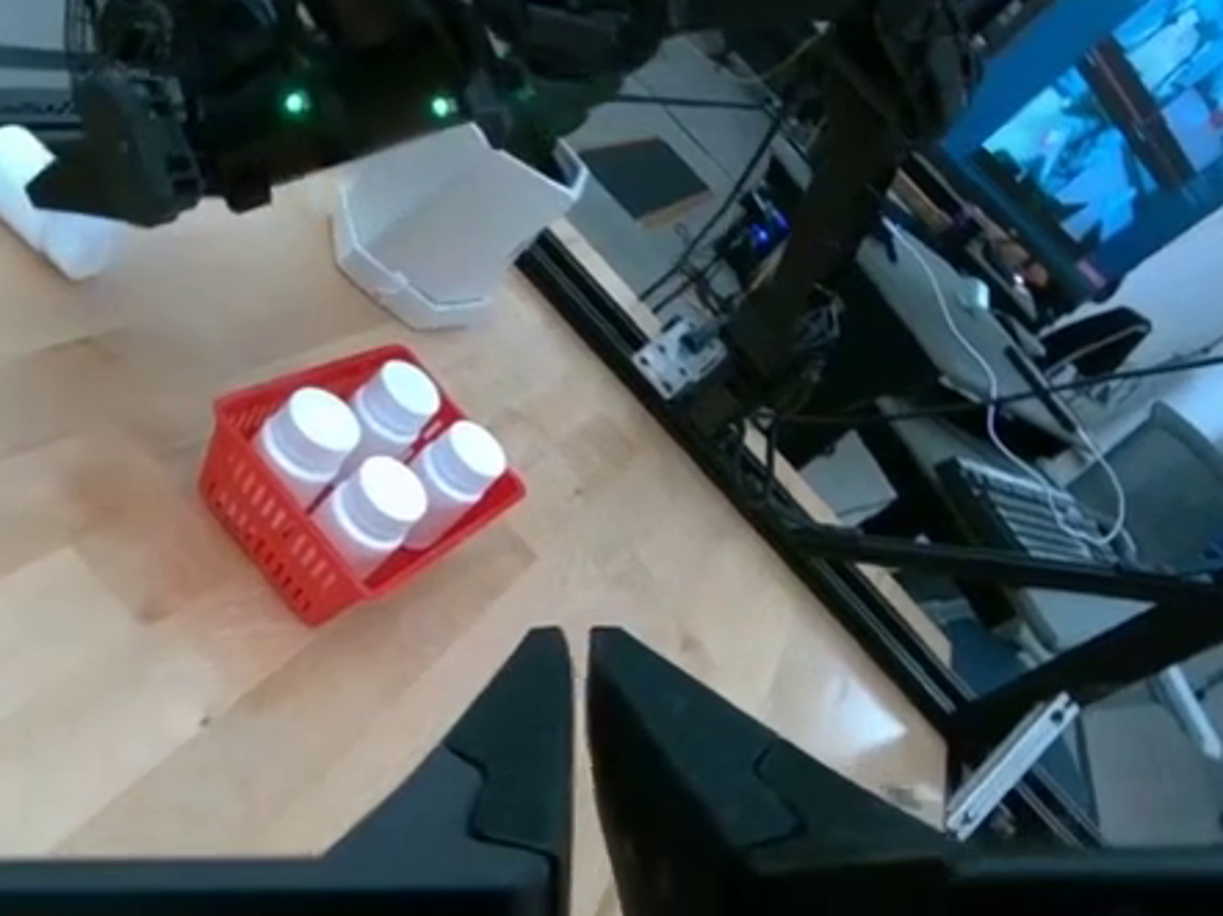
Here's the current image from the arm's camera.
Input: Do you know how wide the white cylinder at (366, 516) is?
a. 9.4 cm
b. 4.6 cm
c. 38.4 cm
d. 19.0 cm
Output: b
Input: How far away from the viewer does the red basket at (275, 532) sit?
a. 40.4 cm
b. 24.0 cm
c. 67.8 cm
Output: a
